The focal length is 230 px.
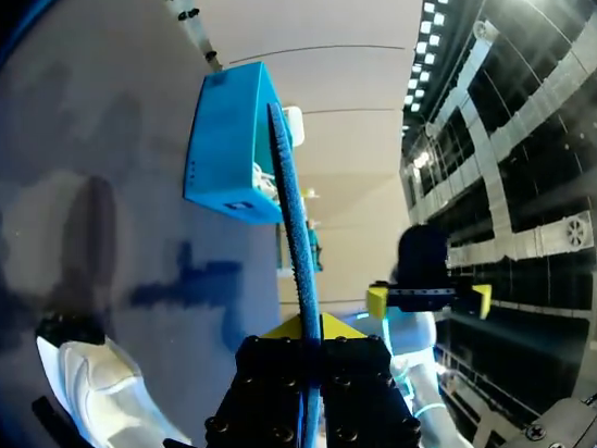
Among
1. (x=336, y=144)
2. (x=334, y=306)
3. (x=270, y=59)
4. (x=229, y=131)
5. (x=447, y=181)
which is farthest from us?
(x=447, y=181)

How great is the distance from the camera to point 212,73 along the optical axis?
0.42 metres

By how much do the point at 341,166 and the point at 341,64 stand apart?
1292 mm

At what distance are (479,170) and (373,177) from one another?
375.6 cm

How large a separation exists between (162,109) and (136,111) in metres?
0.07

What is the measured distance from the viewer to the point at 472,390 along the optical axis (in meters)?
3.43

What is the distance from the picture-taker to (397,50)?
143.8 cm

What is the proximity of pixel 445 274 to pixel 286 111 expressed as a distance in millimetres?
2328

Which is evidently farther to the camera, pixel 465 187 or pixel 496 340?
pixel 465 187

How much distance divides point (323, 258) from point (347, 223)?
0.47m

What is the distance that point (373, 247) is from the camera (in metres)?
2.32

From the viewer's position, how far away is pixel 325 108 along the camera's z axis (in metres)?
2.22

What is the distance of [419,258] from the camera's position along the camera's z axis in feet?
0.85

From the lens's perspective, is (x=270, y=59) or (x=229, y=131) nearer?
(x=229, y=131)

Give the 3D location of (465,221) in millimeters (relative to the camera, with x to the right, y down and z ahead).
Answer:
(4361, -82, 4866)

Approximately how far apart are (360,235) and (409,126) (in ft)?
18.72

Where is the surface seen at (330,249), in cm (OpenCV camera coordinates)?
(33.0, 26.9, 239.2)

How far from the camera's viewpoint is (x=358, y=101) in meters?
2.08

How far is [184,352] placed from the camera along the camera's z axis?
12.63 inches

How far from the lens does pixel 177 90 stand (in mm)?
334

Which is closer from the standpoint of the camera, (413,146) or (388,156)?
(388,156)

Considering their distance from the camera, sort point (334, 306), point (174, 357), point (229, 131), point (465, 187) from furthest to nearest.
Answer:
1. point (465, 187)
2. point (334, 306)
3. point (229, 131)
4. point (174, 357)

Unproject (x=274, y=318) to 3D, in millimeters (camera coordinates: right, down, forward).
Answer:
(-104, 391, 900)
